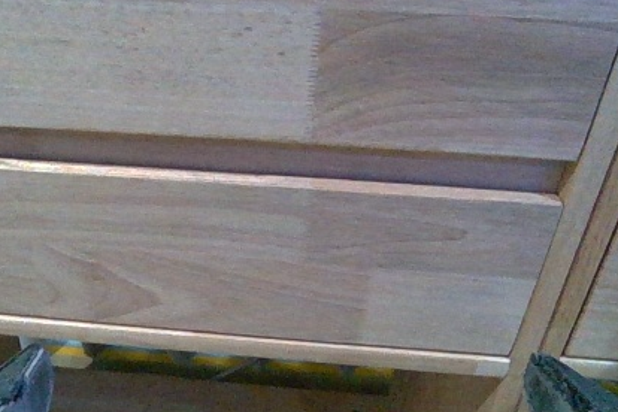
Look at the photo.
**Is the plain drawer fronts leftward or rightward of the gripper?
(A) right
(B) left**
(B)

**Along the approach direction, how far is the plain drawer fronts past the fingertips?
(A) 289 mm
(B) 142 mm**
(A)

